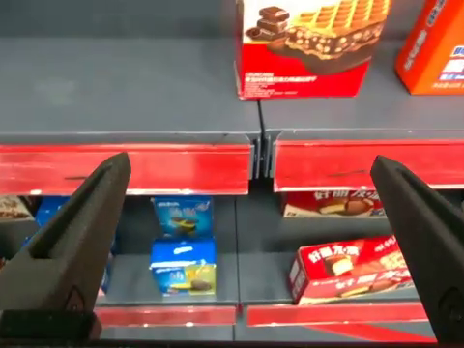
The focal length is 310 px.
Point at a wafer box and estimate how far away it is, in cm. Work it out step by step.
Pixel: (307, 40)
Edge pixels: (239, 49), (373, 49)
Size in pixels = 373 - 239 = 134 px
Real size ~ 10.1 cm
Distance from the camera = focal length * real size / size in pixels = 310 * 10.1 / 134 = 23.4 cm
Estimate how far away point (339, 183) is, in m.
0.251
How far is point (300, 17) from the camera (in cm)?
21.4
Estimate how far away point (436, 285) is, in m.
0.085
